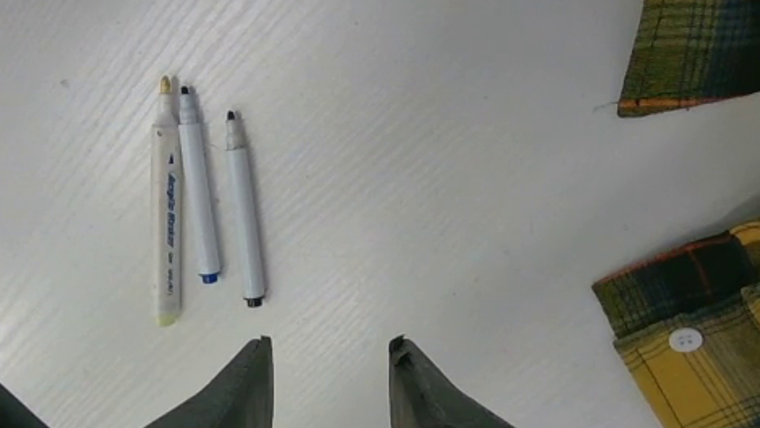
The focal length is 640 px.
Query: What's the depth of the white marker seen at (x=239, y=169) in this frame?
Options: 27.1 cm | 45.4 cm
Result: 27.1 cm
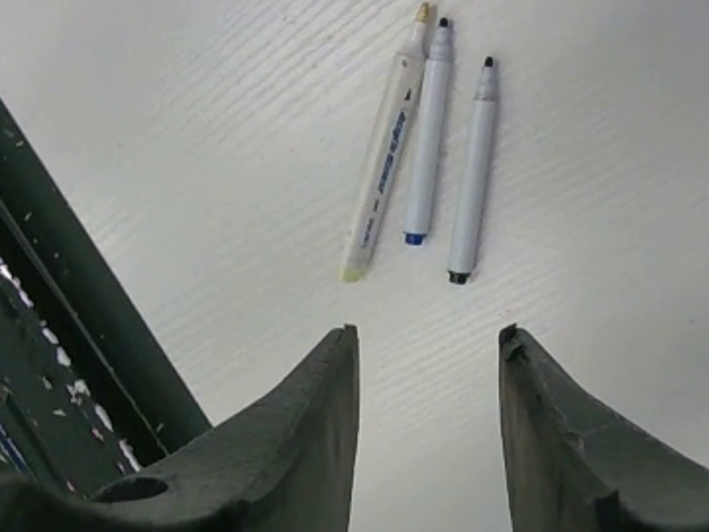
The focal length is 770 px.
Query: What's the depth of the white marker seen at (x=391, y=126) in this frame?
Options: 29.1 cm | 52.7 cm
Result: 29.1 cm
